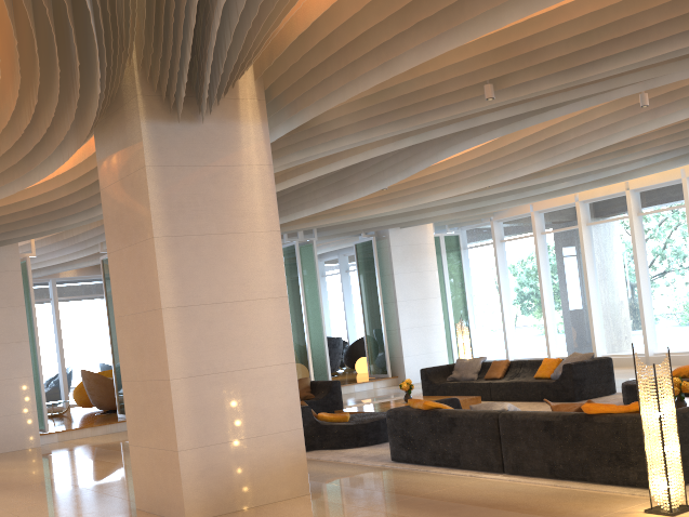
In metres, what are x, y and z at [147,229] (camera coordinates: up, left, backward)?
(0.25, 1.73, -8.57)

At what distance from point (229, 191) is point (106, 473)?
5.20 metres

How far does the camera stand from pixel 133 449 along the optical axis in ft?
30.5

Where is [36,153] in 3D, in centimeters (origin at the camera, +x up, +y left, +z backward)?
(110, 323, -1035)

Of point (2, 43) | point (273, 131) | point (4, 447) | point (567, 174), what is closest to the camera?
point (2, 43)

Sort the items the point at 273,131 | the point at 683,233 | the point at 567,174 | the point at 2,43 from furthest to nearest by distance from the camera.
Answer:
the point at 683,233
the point at 567,174
the point at 273,131
the point at 2,43

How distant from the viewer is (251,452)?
28.6ft

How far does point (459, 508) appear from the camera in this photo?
24.5ft

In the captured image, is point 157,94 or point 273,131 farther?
point 273,131

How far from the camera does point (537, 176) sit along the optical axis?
16.0m

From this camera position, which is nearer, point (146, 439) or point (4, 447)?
point (146, 439)

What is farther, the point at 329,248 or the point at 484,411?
the point at 329,248

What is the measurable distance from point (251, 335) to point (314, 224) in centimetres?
1019

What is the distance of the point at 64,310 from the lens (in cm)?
2526

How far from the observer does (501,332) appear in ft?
73.8

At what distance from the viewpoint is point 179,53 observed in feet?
22.9

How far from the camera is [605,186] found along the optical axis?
63.1ft

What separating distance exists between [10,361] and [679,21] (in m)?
13.1

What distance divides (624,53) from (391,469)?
4.67 m

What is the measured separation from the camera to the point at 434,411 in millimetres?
9530

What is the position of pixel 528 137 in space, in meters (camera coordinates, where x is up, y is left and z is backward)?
(1.71, -2.61, -13.57)

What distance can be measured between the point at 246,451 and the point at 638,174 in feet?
34.1

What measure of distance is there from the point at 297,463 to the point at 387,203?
923 cm
